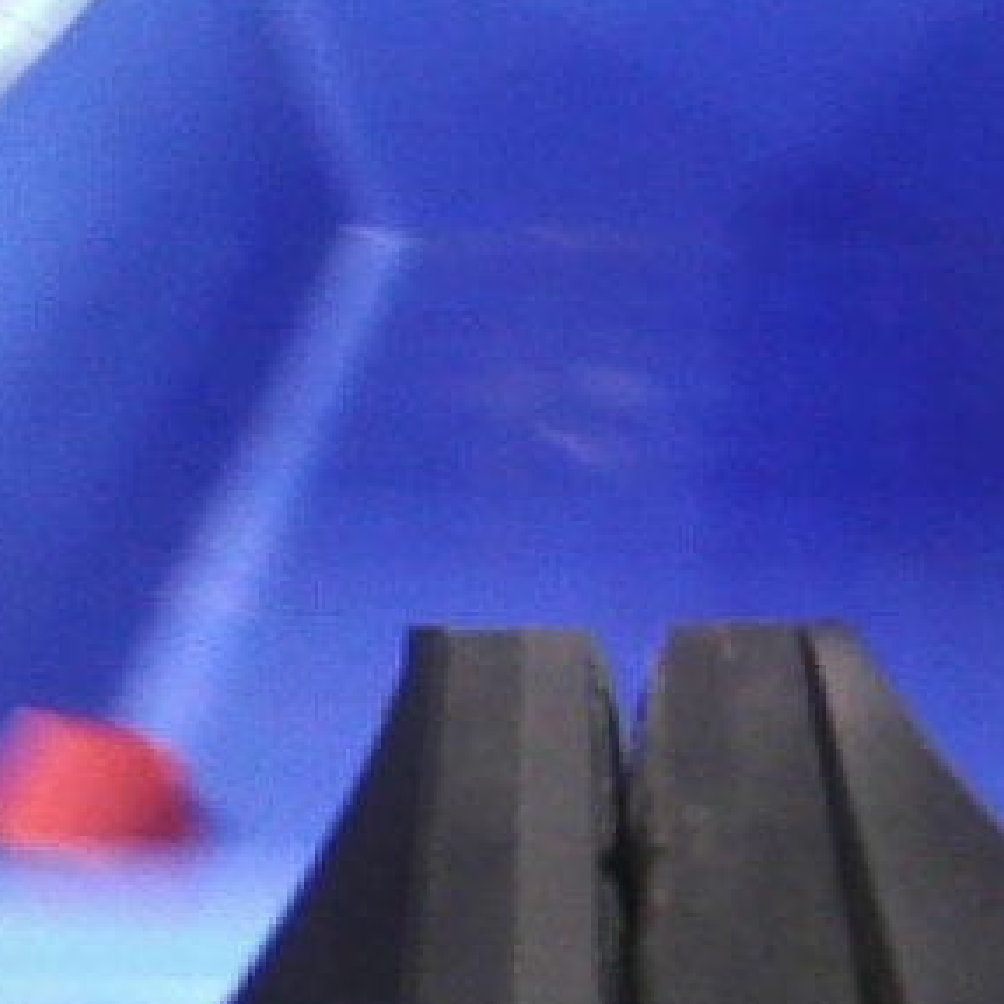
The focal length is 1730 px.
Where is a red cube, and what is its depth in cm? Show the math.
Position in the image: (71, 785)
Endpoints: (73, 718), (73, 848)
Apparent span = 848 - 718 = 130 px
Physical span ≈ 3.3 cm
Distance = focal length · physical span / apparent span = 1730 · 3.3 / 130 = 43.9 cm
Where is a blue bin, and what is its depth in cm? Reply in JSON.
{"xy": [900, 190], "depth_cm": 66.3}
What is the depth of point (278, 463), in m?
0.58
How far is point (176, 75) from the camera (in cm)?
57.4
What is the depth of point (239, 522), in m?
0.56
